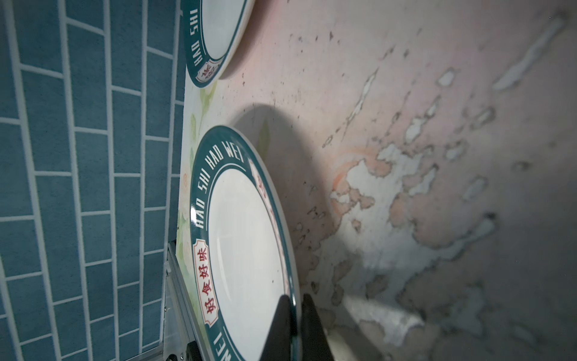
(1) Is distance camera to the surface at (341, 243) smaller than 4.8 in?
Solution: yes
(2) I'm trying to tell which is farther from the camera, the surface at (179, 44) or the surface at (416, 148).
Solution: the surface at (179, 44)
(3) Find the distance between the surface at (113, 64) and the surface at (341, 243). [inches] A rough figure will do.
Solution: 15 in
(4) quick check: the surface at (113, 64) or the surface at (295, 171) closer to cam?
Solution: the surface at (295, 171)
